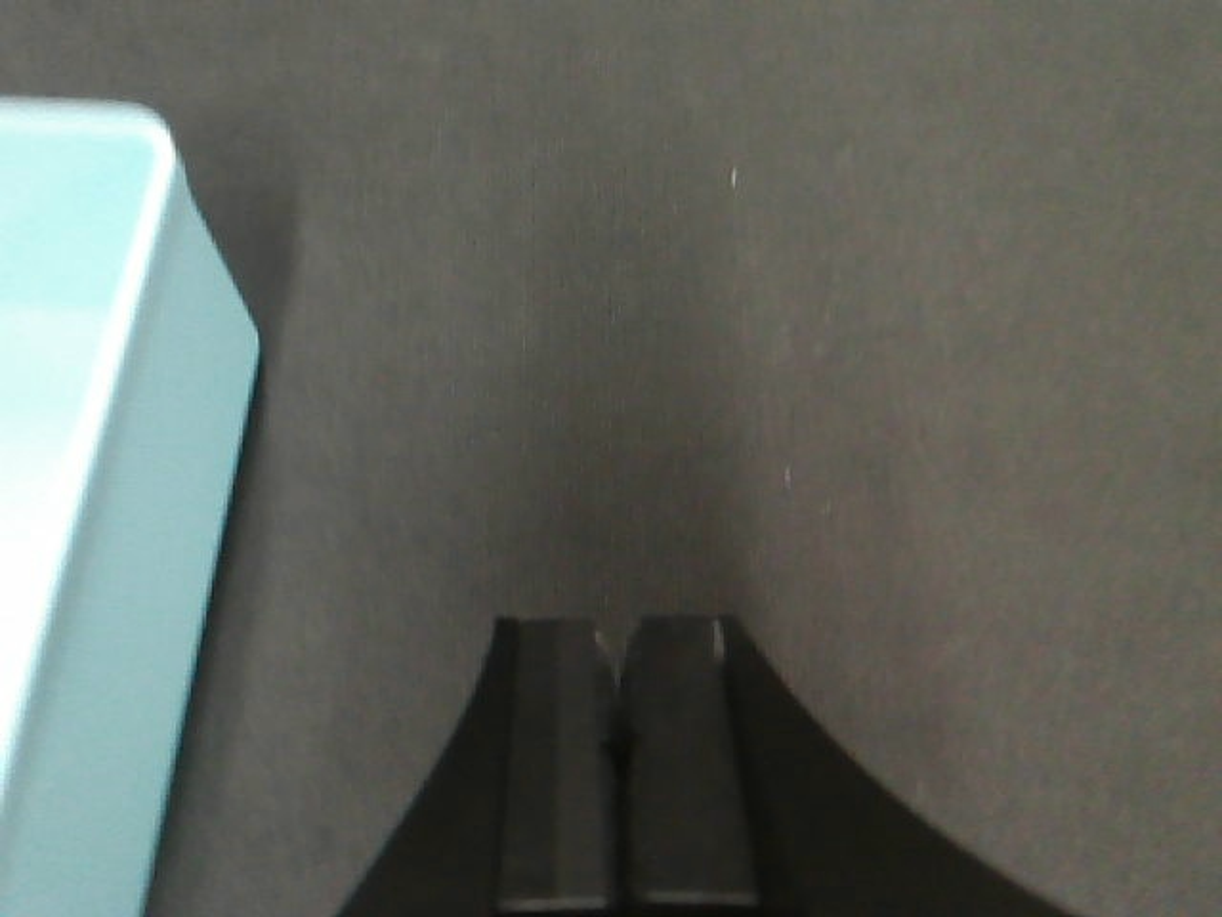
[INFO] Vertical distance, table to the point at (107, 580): 77 millimetres
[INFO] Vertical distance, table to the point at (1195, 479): 0 millimetres
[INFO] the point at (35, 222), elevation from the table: 63 millimetres
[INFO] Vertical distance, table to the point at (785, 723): 214 millimetres
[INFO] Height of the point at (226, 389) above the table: 32 millimetres
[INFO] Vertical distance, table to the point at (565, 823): 224 millimetres
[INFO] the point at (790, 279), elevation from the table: 0 millimetres
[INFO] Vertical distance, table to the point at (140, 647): 51 millimetres
